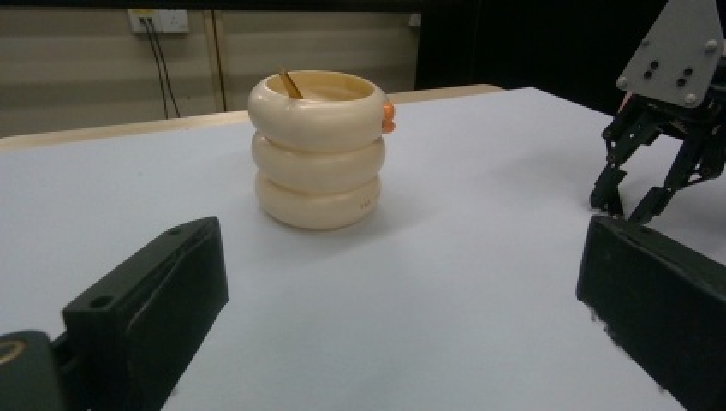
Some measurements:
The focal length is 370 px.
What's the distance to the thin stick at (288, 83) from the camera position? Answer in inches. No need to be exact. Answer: 9 inches from the camera.
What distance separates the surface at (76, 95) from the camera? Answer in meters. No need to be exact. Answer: Around 1.18 meters.
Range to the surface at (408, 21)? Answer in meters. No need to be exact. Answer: Looks like 1.76 meters.
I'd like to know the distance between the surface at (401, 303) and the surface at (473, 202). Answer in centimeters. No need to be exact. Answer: The distance is about 14 centimeters.
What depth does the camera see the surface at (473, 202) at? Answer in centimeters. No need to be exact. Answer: Roughly 34 centimeters from the viewpoint.
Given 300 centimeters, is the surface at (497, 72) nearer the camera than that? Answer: Yes.
